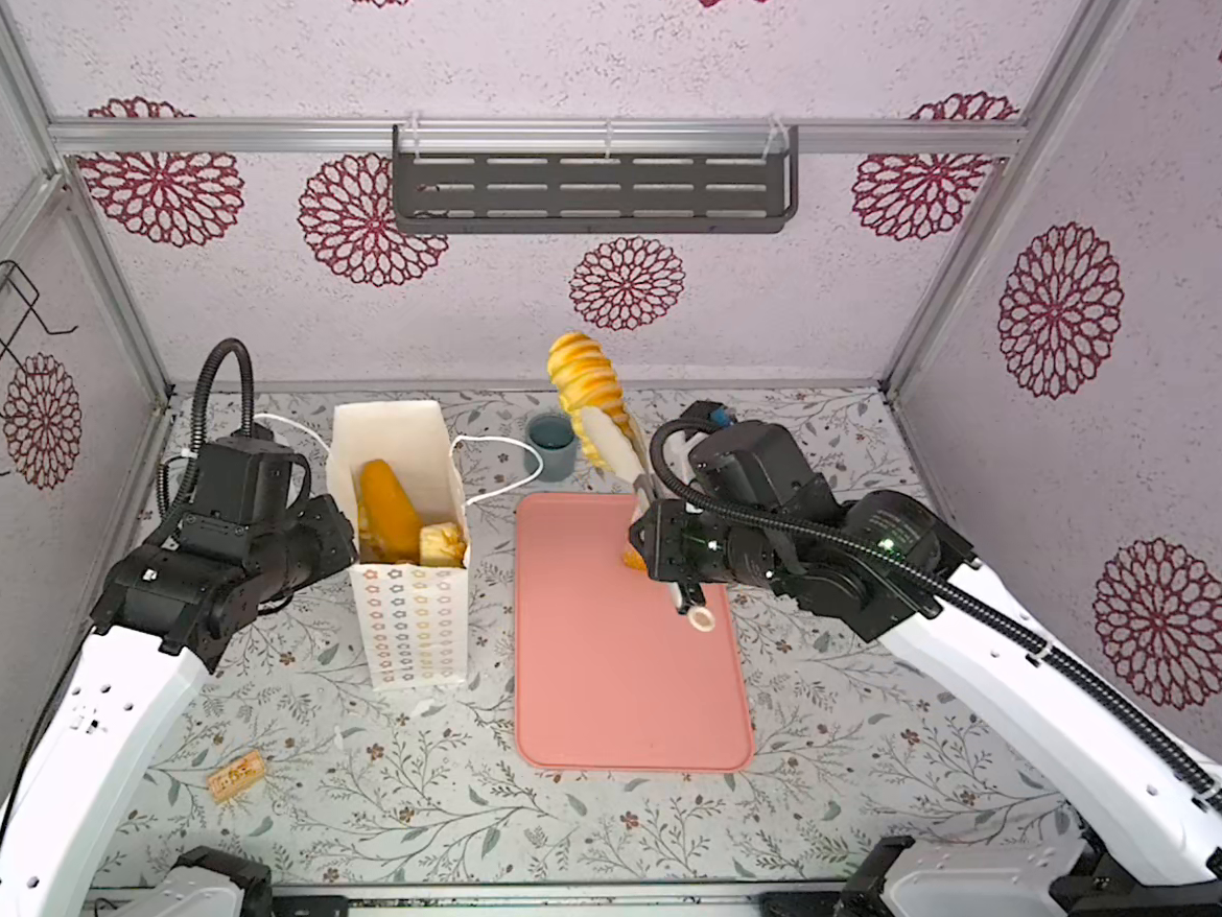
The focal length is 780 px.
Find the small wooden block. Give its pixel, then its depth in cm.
(243, 770), 84.7 cm
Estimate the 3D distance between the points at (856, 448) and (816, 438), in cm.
5.9
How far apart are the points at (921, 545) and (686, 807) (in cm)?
49.6
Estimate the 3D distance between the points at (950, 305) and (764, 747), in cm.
70.4
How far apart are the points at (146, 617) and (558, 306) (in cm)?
83.6
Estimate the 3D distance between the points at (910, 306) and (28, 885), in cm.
124.8
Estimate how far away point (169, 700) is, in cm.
47.0
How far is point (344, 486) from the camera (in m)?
0.854
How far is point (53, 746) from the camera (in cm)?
43.4
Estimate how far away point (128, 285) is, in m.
1.124
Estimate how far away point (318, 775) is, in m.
0.856
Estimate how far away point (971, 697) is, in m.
0.453
